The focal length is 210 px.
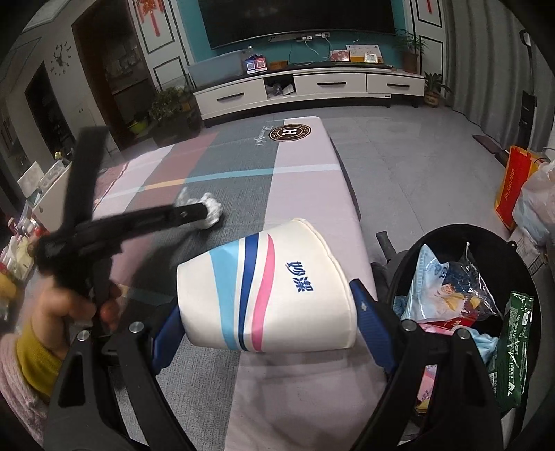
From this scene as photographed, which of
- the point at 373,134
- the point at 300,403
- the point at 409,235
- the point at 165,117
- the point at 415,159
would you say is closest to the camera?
the point at 300,403

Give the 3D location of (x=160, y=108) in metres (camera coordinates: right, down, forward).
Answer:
(-1.073, -1.096, 1.571)

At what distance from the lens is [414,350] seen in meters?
0.06

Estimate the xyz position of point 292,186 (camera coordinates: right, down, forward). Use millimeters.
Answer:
(22, -51, 271)

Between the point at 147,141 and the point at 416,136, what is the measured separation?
8.971 ft

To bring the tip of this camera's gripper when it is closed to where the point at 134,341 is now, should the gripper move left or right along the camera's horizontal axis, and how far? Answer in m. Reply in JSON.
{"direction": "left", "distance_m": 0.055}

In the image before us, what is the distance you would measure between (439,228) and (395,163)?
3.091 feet

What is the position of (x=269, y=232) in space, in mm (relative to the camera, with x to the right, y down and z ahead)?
(-3, 4, 130)

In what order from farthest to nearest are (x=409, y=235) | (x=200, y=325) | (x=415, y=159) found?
(x=415, y=159) → (x=409, y=235) → (x=200, y=325)

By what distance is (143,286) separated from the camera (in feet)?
0.68

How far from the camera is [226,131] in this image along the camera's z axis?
0.45 meters

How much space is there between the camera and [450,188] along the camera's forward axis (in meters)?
0.76

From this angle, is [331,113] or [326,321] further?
[331,113]

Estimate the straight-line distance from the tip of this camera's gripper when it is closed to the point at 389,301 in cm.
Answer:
9.2

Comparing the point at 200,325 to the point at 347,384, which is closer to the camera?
the point at 200,325

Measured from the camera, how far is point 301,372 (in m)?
0.13

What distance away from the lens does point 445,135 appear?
1.08 m

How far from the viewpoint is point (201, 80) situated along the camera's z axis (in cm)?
145.7

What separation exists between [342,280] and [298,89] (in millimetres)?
1761

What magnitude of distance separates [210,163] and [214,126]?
1618mm

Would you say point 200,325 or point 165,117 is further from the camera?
point 165,117

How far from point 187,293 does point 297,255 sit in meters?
0.06

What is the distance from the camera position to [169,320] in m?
0.08

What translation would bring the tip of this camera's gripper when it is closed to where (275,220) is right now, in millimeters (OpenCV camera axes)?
(-1, -43, 108)

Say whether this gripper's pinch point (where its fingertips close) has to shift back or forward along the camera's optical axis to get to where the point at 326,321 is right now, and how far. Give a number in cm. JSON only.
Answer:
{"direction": "back", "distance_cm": 3.4}

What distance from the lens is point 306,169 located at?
0.29m
